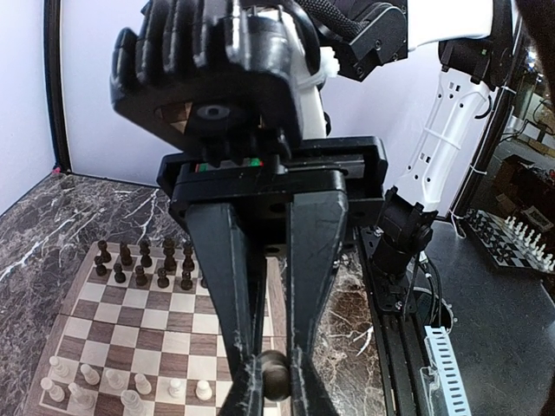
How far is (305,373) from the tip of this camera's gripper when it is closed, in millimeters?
20

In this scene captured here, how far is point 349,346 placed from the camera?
1.162 feet

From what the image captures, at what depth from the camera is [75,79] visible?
0.557 metres

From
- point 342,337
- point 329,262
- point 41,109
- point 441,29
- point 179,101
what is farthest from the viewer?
point 41,109

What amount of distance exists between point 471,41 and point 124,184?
0.670 metres

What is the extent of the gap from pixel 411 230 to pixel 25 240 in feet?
2.060

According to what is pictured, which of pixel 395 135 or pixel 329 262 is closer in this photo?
pixel 329 262

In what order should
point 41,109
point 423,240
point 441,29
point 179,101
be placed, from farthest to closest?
point 41,109 → point 423,240 → point 441,29 → point 179,101

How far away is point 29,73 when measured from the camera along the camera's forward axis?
463 mm

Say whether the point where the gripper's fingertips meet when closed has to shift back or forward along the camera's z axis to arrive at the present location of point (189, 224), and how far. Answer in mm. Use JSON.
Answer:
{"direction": "forward", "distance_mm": 23}

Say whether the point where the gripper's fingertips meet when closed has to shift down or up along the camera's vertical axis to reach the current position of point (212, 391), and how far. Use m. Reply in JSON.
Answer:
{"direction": "down", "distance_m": 0.130}

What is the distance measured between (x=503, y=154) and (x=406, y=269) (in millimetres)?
3800

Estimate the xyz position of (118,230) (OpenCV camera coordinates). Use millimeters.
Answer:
(-263, 37, 471)

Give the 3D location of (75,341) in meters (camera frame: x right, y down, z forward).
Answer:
(-0.221, 0.151, 0.266)

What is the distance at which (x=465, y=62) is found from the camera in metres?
0.289

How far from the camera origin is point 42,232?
1.395 ft

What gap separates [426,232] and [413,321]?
5.52 inches

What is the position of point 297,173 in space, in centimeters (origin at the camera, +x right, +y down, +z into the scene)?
(1.0, -1.4, 11.5)

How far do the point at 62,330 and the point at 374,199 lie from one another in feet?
1.168

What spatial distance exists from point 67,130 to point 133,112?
2.533 ft

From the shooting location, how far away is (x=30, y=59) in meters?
0.452

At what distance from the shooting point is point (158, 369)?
26.7 cm

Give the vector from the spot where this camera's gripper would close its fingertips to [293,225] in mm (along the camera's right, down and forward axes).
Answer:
(6, -48, 15)

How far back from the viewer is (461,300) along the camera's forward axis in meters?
0.435

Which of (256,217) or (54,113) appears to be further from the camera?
(54,113)

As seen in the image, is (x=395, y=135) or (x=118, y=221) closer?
(x=118, y=221)

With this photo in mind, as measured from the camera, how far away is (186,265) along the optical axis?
0.389 m
